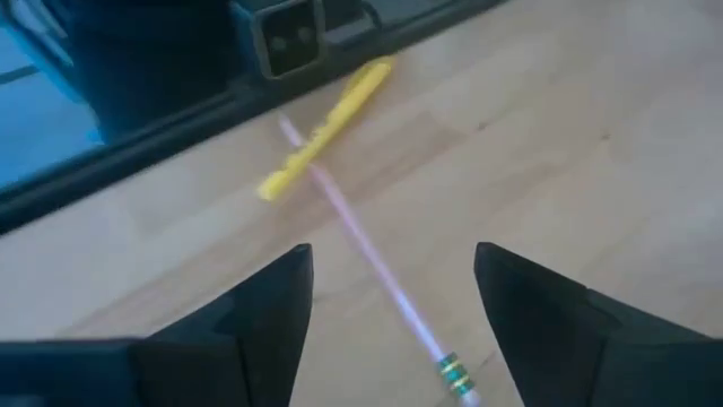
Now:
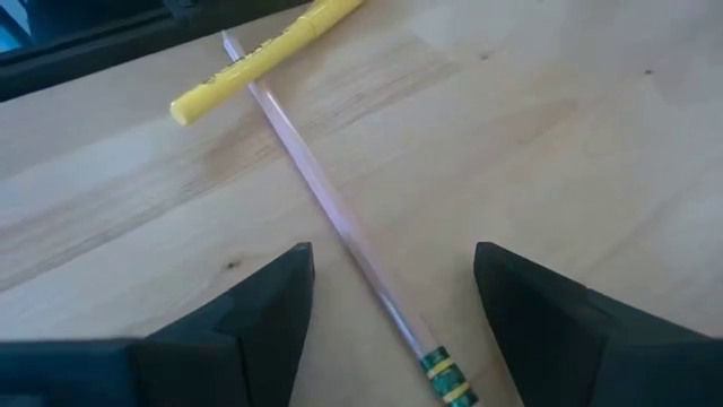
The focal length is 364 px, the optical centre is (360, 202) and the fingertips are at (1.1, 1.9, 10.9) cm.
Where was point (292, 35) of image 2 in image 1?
[334, 122]
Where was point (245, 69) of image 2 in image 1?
[308, 155]
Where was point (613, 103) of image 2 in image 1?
[579, 165]
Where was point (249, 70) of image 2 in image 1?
[310, 155]
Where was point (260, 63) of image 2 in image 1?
[317, 148]
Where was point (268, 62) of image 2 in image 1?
[321, 146]
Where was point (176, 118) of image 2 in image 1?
[263, 197]
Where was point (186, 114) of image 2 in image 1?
[271, 195]
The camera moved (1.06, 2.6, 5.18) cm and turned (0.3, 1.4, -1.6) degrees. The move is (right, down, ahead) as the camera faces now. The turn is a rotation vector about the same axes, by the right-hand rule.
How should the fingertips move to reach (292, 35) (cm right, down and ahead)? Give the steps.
Same point in image 1: (334, 122)
Lens distortion: small
Without the rotation = (334, 122) rotated by (-0.3, -1.4, 1.6) degrees = (327, 123)
Disparity in y = 123 - 35 = 88 px
Pixels from centre = 123 - 202 = -79 px
Depth = (focal length · move down - pixels from centre · move ahead) / disparity = (364 · 2.6 - (-79) · 5.18) / 88 = (946.4 - (-409.22)) / 88 = 1355.62 / 88 = 15.4 cm
Right of the camera = (x - centre x) · depth / focal length = (292 - 360) · 15.4 / 364 = -2.9 cm
Down from the camera = (y - centre y) · depth / focal length = (35 - 202) · 15.4 / 364 = -7.1 cm
Offset = (right, down, depth) - fingertips = (-2.9, -7.1, 15.4) - (1.1, 1.9, 10.9) = (-4.0, -9.0, 4.5) cm
Between the fingers? no
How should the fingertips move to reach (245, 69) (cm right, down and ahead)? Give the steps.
Same point in image 1: (308, 155)
Lens distortion: small
Without the rotation = (308, 155) rotated by (-0.3, -1.4, 1.6) degrees = (300, 155)
Disparity in y = 155 - 69 = 86 px
Pixels from centre = 155 - 202 = -47 px
Depth = (focal length · move down - pixels from centre · move ahead) / disparity = (364 · 2.6 - (-47) · 5.18) / 86 = (946.4 - (-243.46)) / 86 = 1189.86 / 86 = 13.8 cm
Right of the camera = (x - centre x) · depth / focal length = (245 - 360) · 13.8 / 364 = -4.4 cm
Down from the camera = (y - centre y) · depth / focal length = (69 - 202) · 13.8 / 364 = -5.0 cm
Offset = (right, down, depth) - fingertips = (-4.4, -5.0, 13.8) - (1.1, 1.9, 10.9) = (-5.5, -6.9, 2.9) cm
Between the fingers? no
